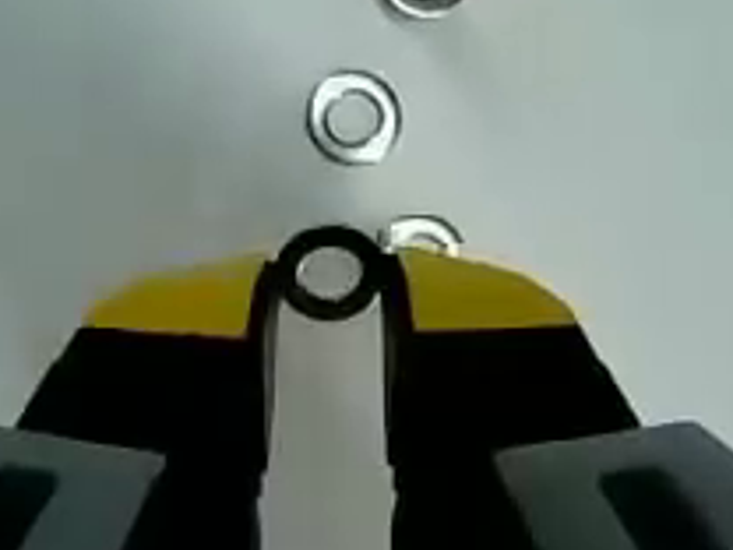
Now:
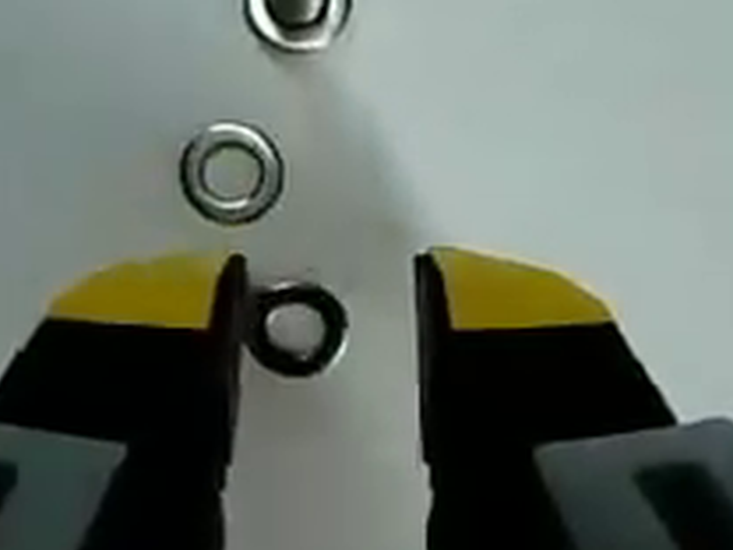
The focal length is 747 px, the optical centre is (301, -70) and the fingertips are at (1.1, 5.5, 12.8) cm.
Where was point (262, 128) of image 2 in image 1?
[385, 80]
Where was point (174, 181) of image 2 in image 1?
[297, 127]
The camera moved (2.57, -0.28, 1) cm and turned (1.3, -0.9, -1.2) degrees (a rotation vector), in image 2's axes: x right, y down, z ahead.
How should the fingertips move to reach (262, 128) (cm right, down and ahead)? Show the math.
Same point in image 1: (385, 80)
Lens distortion: small
With the camera's turn undone = (385, 80) rotated by (-1.3, 0.9, 1.2) degrees = (394, 100)
Disparity in x = 394 - 262 = 132 px
Pixels from centre = 394 - 301 = 93 px
Depth = (focal length * move right - pixels from centre * move ahead) / disparity = (747 * 2.57 - 93 * 1) / 132 = (1919.79 - 93) / 132 = 1826.79 / 132 = 13.8 cm
Right of the camera = (x - centre x) * depth / focal length = (262 - 301) * 13.8 / 747 = -0.7 cm
Down from the camera = (y - centre y) * depth / focal length = (128 - (-70)) * 13.8 / 747 = 3.7 cm
Offset = (right, down, depth) - fingertips = (-0.7, 3.7, 13.8) - (1.1, 5.5, 12.8) = (-1.8, -1.8, 1.0) cm
Is that point where the fingertips would close? maybe
